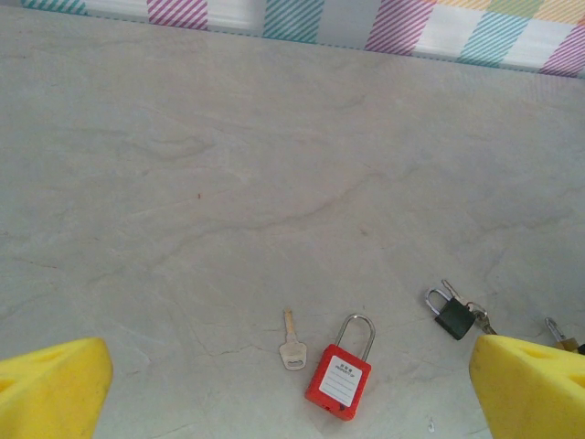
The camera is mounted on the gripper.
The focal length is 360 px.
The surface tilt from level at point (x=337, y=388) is 2 deg.
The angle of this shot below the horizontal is 55 deg.
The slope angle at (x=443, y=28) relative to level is 87 deg.
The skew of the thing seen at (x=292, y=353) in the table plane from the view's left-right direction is 88 deg.
